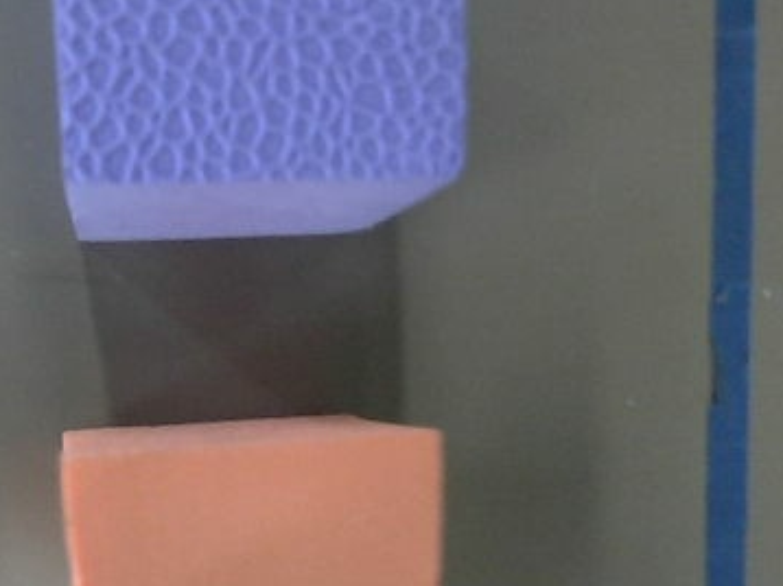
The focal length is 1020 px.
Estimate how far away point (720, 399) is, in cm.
23.2
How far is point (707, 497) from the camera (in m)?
0.23
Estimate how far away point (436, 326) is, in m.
0.22
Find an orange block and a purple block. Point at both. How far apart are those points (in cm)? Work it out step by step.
Orange block: pixel (254, 558), depth ≈ 15.7 cm
Purple block: pixel (265, 77), depth ≈ 14.6 cm
Difference across the image ≈ 7.0 cm
Depth difference = 15.7 − 14.6 = 1.1 cm
Straight-line distance = √(difference across the image² + depth difference²) = √(7.0² + 1.1²) = 7.1 cm
